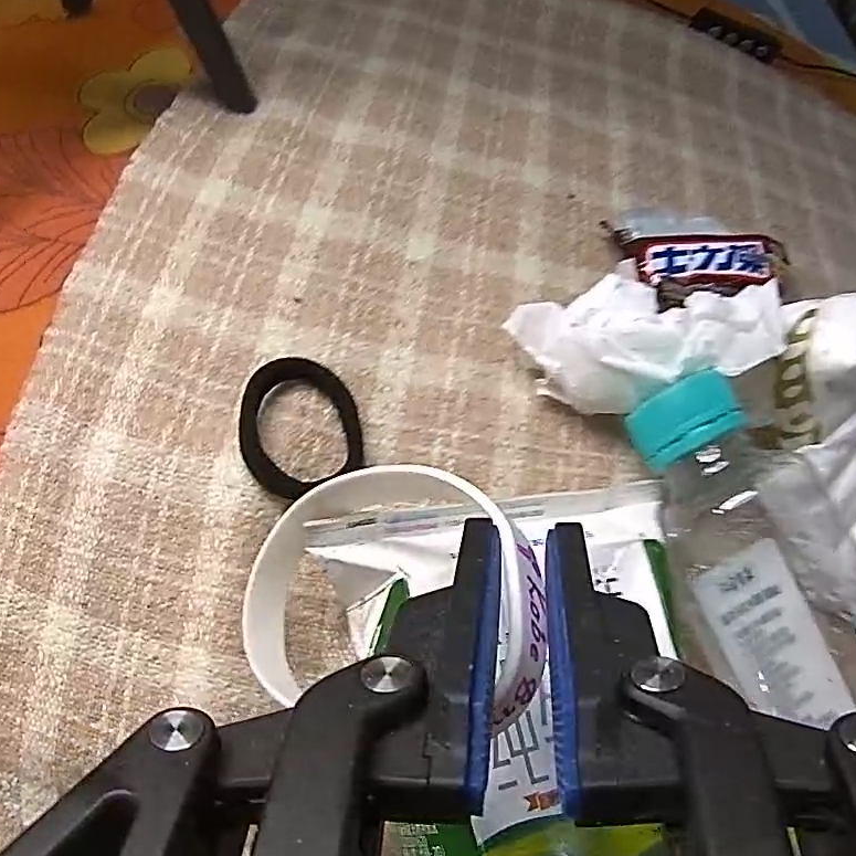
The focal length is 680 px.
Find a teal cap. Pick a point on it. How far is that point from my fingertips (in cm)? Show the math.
Where the fingertips would meet: pixel (516, 548), depth ≈ 13.1 cm
Teal cap: pixel (693, 424), depth ≈ 18.3 cm
Ahead = object depth - fingertip depth = 18.3 - 13.1 = 5.2 cm
Right of the fingertips ≈ 4.8 cm
Down from the fingertips ≈ -2.0 cm
Total distance = sqrt(ahead^2 + right^2 + down^2) = sqrt(5.2^2 + 4.8^2 + (-2.0)^2) = 7.4 cm
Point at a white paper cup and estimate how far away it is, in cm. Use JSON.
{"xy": [339, 546], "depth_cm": 15.9}
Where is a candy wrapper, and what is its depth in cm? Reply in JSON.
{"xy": [709, 264], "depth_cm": 25.3}
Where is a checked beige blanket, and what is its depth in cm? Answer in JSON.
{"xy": [405, 137], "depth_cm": 25.6}
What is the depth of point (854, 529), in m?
0.205
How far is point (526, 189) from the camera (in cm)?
26.4
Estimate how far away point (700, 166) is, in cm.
31.6
